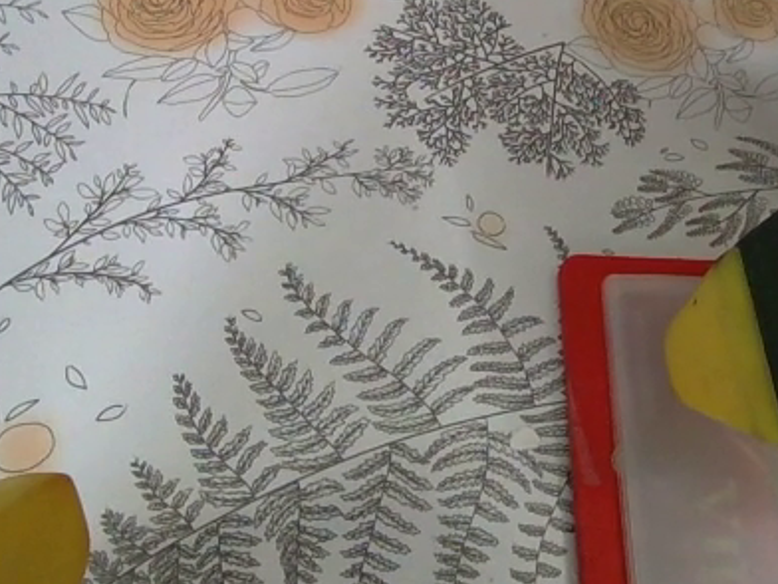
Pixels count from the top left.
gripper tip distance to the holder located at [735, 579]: 12.0 centimetres
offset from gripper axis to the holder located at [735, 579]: 6.5 centimetres to the right, 8.3 centimetres down
